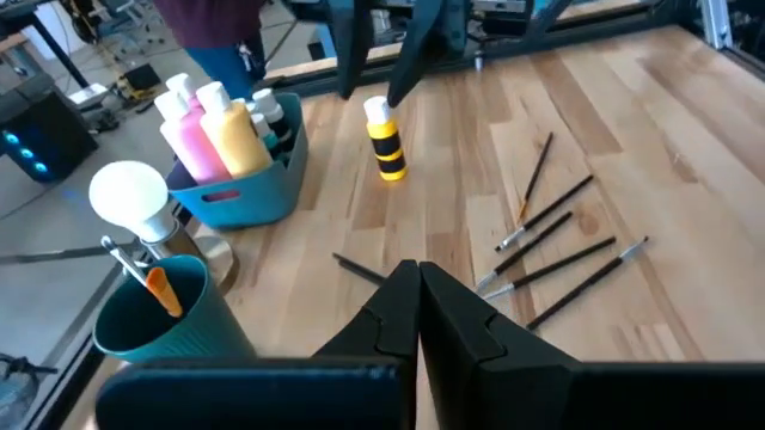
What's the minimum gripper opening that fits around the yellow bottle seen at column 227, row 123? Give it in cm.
4.8 centimeters.
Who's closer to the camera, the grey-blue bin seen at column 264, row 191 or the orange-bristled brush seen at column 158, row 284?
The orange-bristled brush.
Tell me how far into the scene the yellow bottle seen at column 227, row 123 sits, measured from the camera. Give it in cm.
39.3 centimeters.
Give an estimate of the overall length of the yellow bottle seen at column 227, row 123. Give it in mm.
97 millimeters.
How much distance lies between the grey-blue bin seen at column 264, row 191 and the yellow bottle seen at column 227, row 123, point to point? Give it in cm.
8.2 centimeters.
